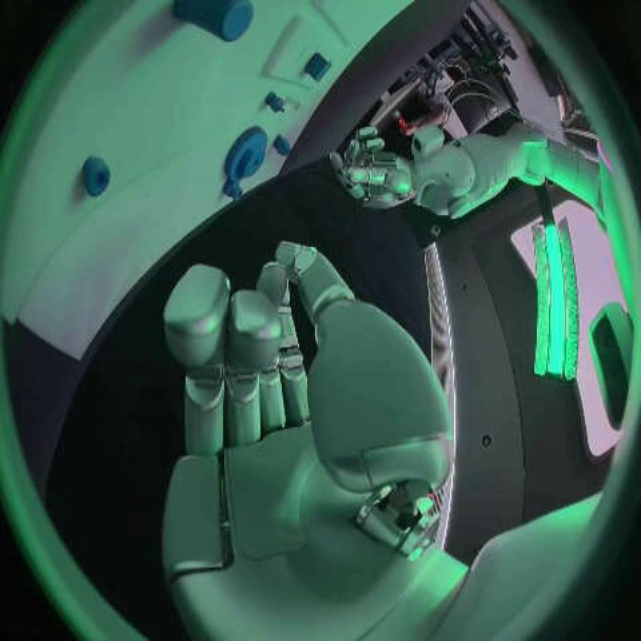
Prompt: Need depth of the spot at (238, 143) from the camera. No need to be exact.
Response: 15cm

